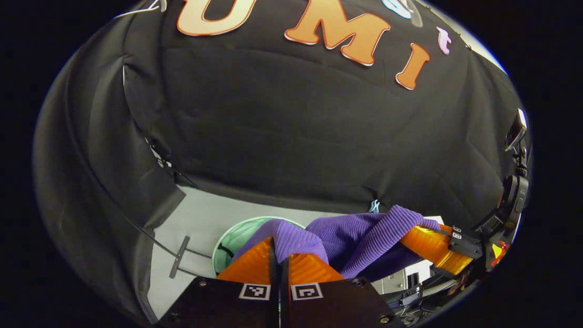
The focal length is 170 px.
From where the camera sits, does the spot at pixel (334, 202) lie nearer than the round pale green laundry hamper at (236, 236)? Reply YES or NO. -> NO
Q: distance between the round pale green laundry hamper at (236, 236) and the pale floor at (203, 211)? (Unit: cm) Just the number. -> 45.6
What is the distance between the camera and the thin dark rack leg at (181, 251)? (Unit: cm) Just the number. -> 60.2
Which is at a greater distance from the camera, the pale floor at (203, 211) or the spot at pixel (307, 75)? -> pale floor at (203, 211)
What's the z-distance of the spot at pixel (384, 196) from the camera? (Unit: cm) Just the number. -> 95.5
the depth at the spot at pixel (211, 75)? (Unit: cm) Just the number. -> 49.0
